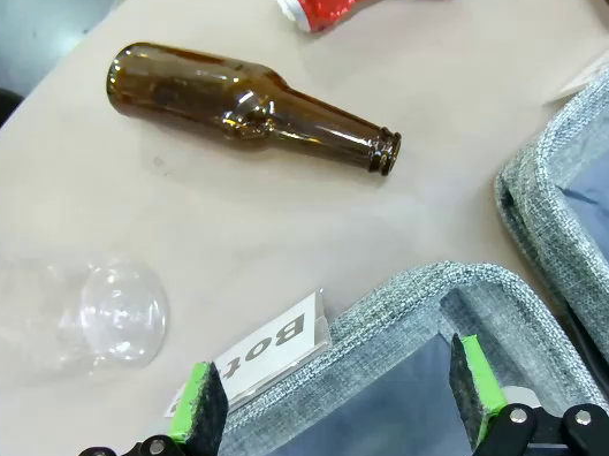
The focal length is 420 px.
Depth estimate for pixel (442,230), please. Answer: Looks like 9.6 in.
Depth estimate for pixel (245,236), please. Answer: Looks like 10.4 in.
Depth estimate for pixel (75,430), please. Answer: Looks like 10.5 in.
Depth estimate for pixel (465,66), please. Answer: Looks like 10.0 in.
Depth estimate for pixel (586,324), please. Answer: Looks like 6.2 in.
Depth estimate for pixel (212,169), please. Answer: Looks like 10.8 in.
